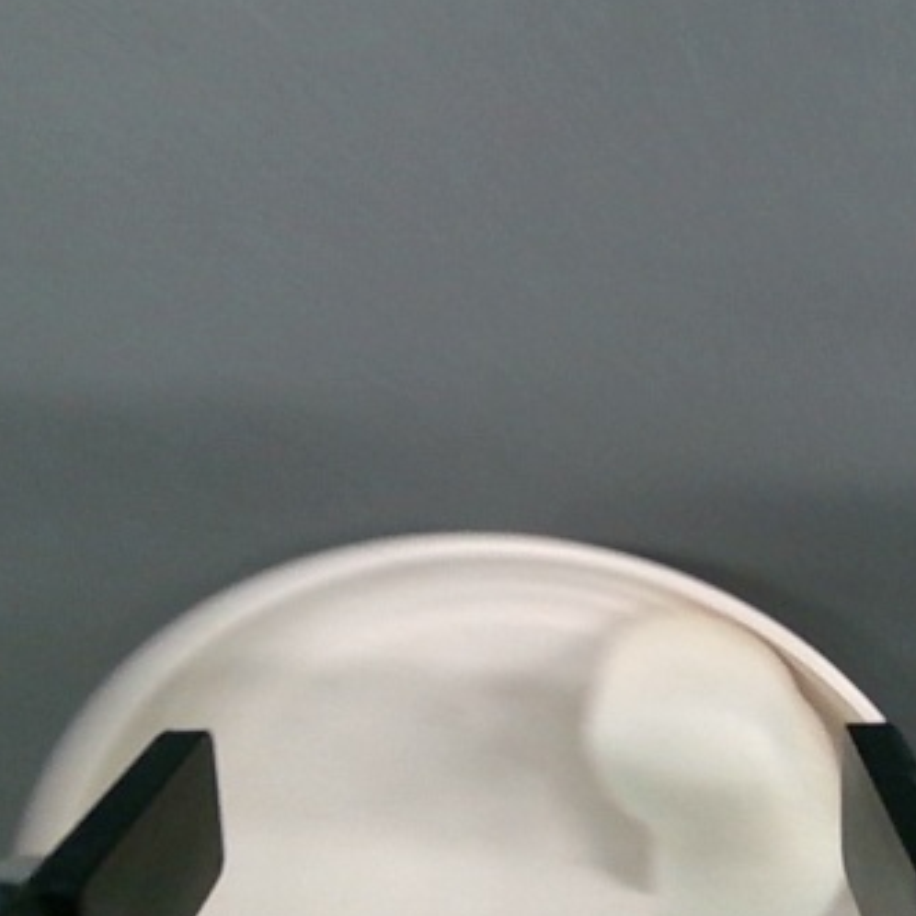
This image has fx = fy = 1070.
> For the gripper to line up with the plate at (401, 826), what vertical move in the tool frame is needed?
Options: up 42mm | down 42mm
down 42mm
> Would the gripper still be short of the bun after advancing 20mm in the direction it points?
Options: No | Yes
Yes
